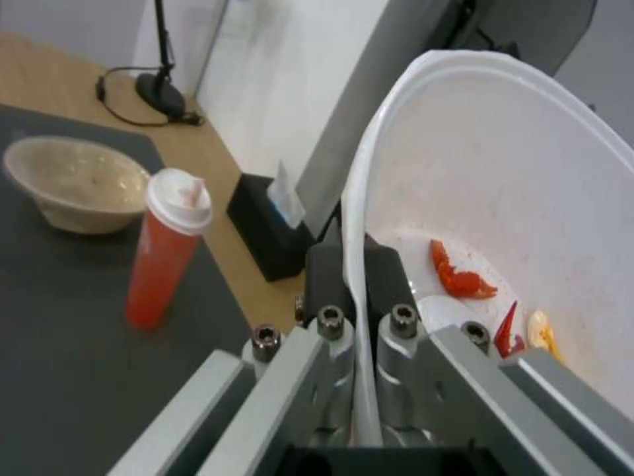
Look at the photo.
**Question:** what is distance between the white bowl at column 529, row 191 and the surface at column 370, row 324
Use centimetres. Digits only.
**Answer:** 16.4

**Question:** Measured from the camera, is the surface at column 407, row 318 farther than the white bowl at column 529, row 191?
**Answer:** No

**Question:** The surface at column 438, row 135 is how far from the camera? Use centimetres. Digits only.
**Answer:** 19.0

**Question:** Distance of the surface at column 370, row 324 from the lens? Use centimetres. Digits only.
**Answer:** 9.9

